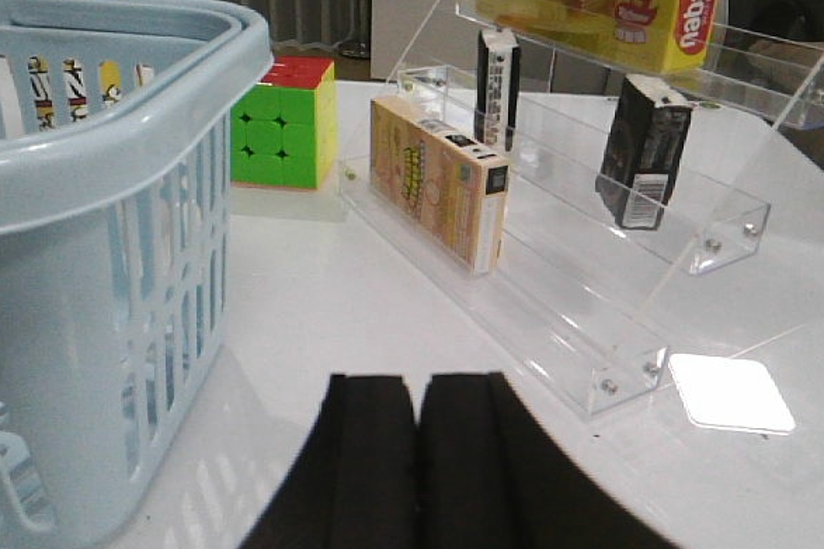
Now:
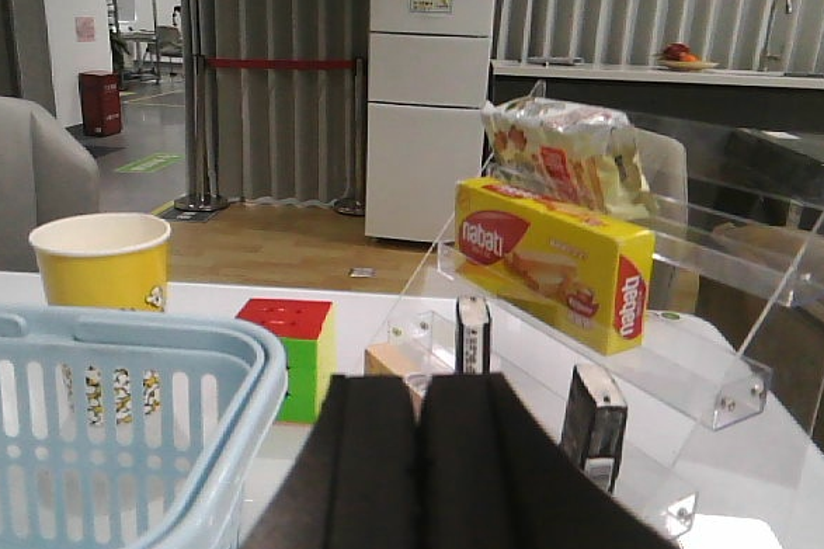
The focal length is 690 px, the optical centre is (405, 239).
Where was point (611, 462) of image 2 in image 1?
[665, 179]
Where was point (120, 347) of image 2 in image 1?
[66, 30]
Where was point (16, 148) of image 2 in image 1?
out of view
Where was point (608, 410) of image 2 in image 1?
[669, 111]
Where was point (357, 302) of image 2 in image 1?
[361, 91]
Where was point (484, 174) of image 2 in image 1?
out of view
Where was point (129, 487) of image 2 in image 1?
hidden
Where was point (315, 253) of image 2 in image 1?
hidden
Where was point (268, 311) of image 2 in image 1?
hidden
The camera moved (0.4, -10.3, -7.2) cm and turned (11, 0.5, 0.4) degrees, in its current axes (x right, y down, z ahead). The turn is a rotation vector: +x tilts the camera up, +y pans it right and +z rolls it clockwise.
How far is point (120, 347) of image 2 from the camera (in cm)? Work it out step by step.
Same point in image 1: (66, 30)
Lens distortion: small
Without the rotation = (66, 30) rotated by (-11, -0.5, -0.4) degrees = (71, 170)
Disparity in y = 170 - 347 = -177 px
Pixels from centre = 170 - 239 = -69 px
Depth = (focal length × move down - pixels from centre × move ahead) / disparity = (690 × (-10.3) - (-69) × (-7.2)) / (-177) = (-7107 - 496.8) / (-177) = -7603.8 / (-177) = 43.0 cm
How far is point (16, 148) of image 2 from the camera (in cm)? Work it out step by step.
Same point in image 1: out of view, so can't triangulate
Depth by eye ≈ 160.4 cm
